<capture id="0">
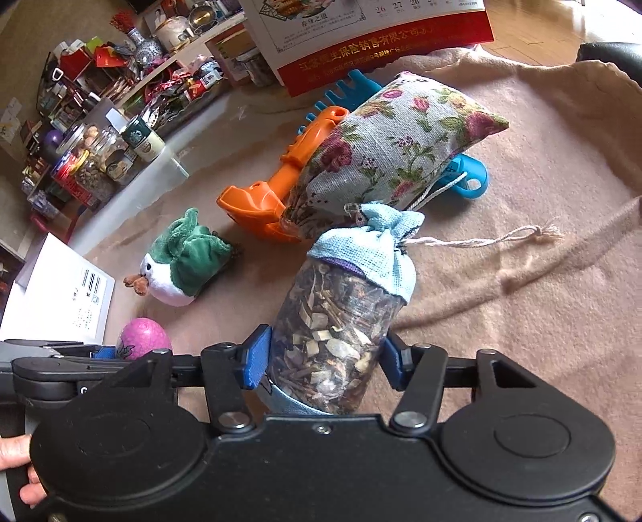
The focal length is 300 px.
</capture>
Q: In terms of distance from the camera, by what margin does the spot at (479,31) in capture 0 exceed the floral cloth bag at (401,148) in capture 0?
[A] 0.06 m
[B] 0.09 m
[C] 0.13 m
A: A
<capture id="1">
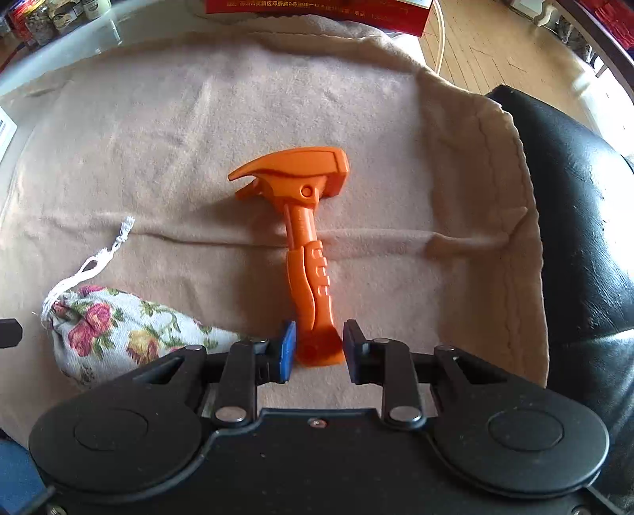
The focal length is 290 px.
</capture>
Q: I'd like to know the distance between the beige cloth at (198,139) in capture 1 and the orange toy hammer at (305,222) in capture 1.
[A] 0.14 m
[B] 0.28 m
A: A
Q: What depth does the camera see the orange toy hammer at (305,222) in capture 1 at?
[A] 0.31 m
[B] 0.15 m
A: B
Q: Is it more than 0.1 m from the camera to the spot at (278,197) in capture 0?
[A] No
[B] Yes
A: B
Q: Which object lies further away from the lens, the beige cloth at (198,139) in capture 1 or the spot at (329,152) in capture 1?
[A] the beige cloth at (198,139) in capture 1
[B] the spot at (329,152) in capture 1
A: A
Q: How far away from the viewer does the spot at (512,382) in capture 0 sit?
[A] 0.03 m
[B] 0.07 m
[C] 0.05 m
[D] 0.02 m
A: B
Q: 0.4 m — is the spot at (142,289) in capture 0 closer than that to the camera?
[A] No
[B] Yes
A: B
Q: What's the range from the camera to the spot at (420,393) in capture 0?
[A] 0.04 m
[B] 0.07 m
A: B
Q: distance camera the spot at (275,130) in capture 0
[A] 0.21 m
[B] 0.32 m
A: B
